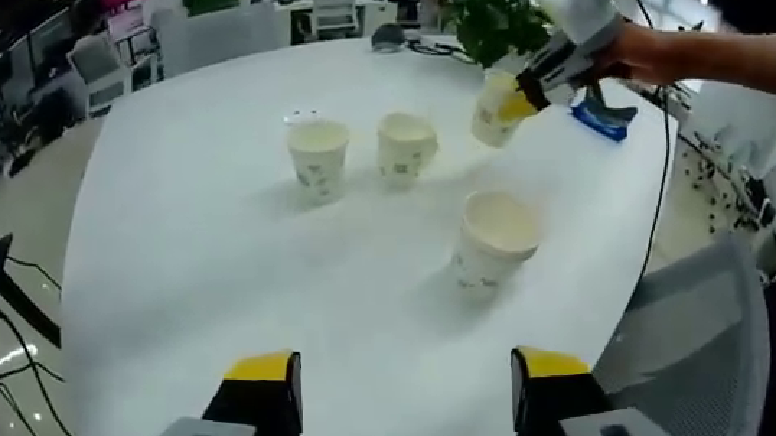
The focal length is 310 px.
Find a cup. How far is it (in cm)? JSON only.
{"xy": [318, 143], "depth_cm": 33.6}
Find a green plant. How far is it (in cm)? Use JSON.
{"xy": [498, 25], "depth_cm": 66.0}
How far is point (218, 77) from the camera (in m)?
0.709
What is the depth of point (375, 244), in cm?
34.4
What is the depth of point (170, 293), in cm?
25.3
